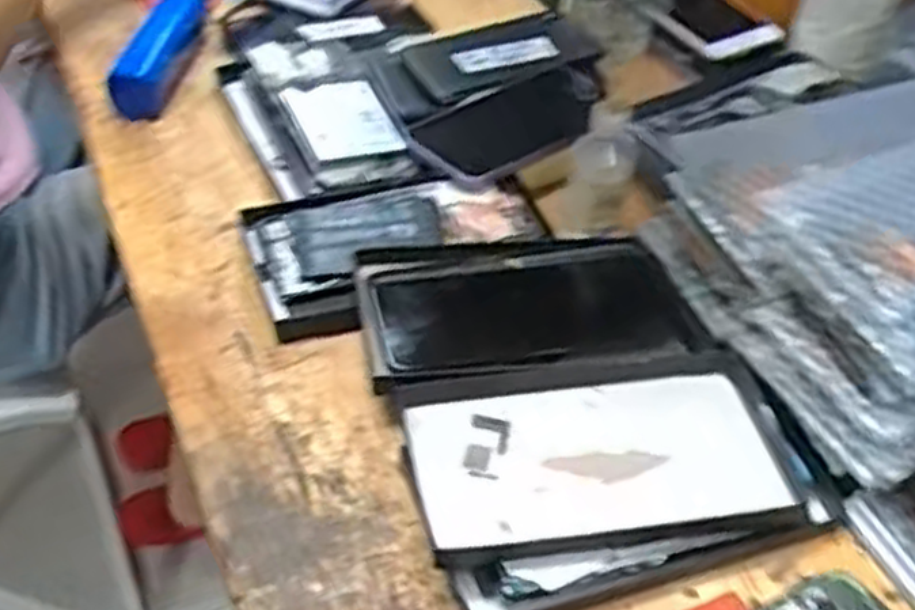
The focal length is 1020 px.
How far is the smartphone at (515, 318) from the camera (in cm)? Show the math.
Edges: (364, 337), (675, 283)
Actual size parallel to the image plane ≈ 17.2 cm
Size in pixels = √((675 − 364)² + (337 − 283)²) = 316 px
Depth = focal length × actual size / size in pixels = 1020 × 17.2 / 316 = 55.5 cm
